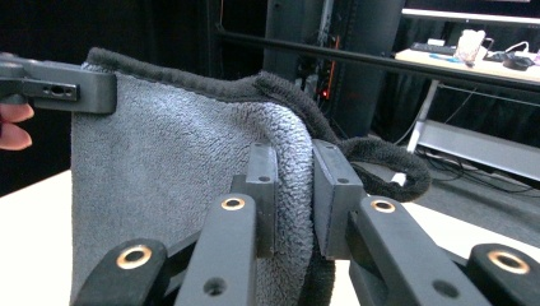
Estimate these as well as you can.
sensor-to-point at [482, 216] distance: 1.38 m.
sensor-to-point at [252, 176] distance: 0.08 m.
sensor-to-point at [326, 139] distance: 0.11 m.
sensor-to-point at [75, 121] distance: 0.17 m.
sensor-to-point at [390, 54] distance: 1.36 m.
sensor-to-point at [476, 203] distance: 1.47 m.
